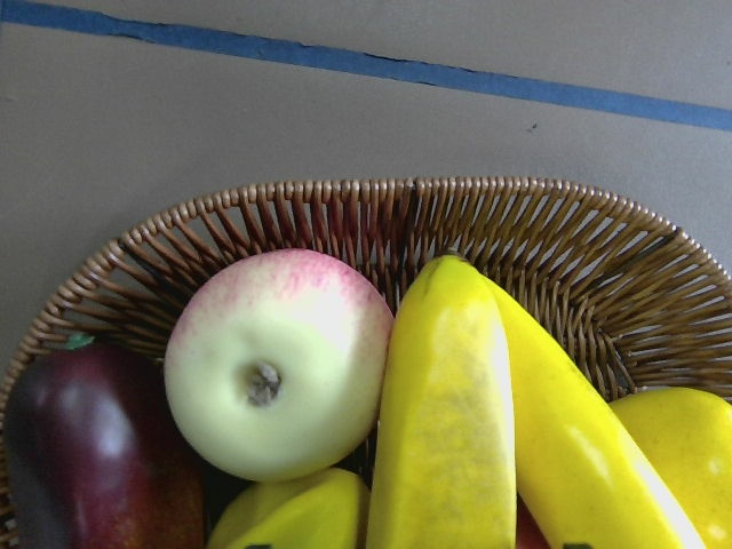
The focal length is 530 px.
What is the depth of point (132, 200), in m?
0.23
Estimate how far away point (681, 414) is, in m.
0.19
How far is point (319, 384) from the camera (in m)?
0.16
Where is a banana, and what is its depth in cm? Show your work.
Position in the image: (443, 491)
Opposite edges: (381, 402), (511, 402)
Apparent size = 511 - 381 = 130 px
Physical size ≈ 3.5 cm
Depth = focal length · physical size / apparent size = 530 · 3.5 / 130 = 14.3 cm
